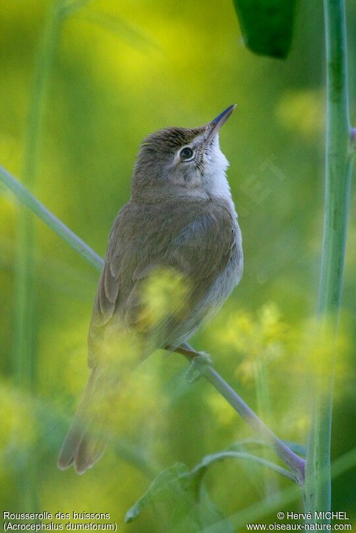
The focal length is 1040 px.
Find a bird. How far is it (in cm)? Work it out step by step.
Pixel: (163, 254)
Edge pixels: (78, 472), (234, 104)
Span in pixels = sqrt((234 - 78)^2 + (472 - 104)^2) = 400 px
Real span: about 13.7 cm
Distance = focal length * real span / span in pixels = 1040 * 13.7 / 400 = 35.6 cm
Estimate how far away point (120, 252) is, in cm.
35.7
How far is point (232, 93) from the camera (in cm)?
42.8
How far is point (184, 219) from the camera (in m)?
0.37
